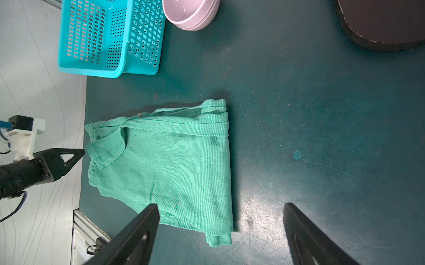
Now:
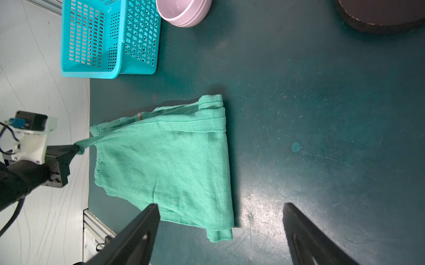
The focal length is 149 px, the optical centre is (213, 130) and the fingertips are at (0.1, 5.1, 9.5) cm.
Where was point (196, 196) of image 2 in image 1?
[195, 199]
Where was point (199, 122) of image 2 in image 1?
[202, 126]
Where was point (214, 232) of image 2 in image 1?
[214, 237]
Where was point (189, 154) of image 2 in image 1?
[190, 157]
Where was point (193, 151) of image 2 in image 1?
[194, 154]
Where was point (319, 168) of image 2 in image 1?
[319, 176]
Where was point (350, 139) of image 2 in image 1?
[350, 149]
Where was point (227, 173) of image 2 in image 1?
[228, 178]
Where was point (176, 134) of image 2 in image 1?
[177, 136]
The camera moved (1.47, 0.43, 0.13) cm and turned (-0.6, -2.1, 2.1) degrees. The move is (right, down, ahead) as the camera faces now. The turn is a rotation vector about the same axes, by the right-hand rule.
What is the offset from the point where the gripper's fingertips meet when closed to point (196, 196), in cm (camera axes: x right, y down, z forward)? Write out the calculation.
Same point in image 1: (195, 199)
Lens distortion: small
With the camera's turn undone = (195, 199) rotated by (0.6, 2.1, -2.1) degrees = (203, 197)
Parallax in x = 203 − 196 = 7 px, too small to triangulate
Estimated depth ≈ 28.6 cm
Right of the camera ≈ -3.5 cm
Down from the camera ≈ 11.8 cm
From the fingertips = (right, down, depth) − fingertips = (-3.5, 11.8, 28.6) − (0.1, 5.1, 9.5) = (-3.6, 6.7, 19.1) cm
Is that point where the fingertips would close? no
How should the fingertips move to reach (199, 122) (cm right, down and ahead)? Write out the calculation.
Same point in image 1: (202, 126)
Lens distortion: small
With the camera's turn undone = (202, 126) rotated by (0.6, 2.1, -2.1) degrees = (207, 125)
Parallax in x = 207 − 199 = 8 px, too small to triangulate
Estimated depth ≈ 27.6 cm
Right of the camera = (x − centre x) × depth / focal length = (199 − 213) × 27.6 / 149 = -2.6 cm
Down from the camera = (y − centre y) × depth / focal length = (122 − 130) × 27.6 / 149 = -1.5 cm
From the fingertips = (right, down, depth) − fingertips = (-2.6, -1.5, 27.6) − (0.1, 5.1, 9.5) = (-2.7, -6.6, 18.1) cm
Is that point where the fingertips would close? no
